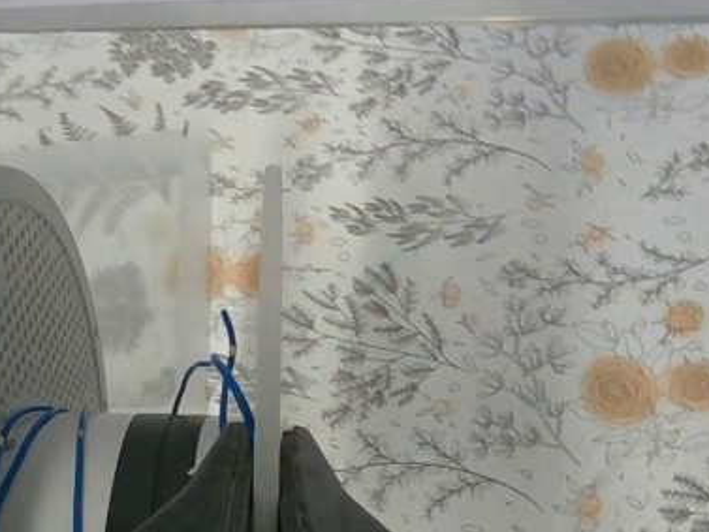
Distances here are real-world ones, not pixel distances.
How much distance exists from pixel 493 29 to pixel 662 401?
25.8 centimetres

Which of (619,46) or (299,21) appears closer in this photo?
(619,46)

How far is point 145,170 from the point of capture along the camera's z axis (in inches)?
21.12

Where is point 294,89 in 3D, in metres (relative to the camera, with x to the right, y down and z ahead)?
(-0.042, -0.117, 0.558)

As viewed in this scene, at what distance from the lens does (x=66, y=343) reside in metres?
0.206

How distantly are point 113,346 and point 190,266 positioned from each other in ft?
0.237

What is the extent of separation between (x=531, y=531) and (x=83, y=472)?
1.094ft

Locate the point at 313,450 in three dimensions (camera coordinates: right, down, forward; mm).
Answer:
(-7, 29, 127)

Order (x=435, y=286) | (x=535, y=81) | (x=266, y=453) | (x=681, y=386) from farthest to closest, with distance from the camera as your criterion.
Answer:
1. (x=535, y=81)
2. (x=435, y=286)
3. (x=681, y=386)
4. (x=266, y=453)

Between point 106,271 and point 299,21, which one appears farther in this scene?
point 299,21

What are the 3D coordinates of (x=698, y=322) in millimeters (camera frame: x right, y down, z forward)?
(190, 33, 472)

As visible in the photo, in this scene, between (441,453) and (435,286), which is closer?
(441,453)

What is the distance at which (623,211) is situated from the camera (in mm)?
499

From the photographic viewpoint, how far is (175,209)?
0.537 meters

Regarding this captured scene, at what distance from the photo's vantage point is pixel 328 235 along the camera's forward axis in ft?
1.699

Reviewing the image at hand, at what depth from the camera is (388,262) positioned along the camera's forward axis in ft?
1.663

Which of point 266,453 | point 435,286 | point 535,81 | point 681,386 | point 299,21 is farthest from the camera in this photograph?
point 299,21

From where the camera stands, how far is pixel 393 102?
0.544 metres

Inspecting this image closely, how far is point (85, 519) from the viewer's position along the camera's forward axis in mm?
159

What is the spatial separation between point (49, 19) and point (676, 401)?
0.502 metres

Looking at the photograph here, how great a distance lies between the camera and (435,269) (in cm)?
50.2

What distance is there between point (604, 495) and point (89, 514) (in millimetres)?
351

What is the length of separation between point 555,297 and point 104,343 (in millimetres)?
280
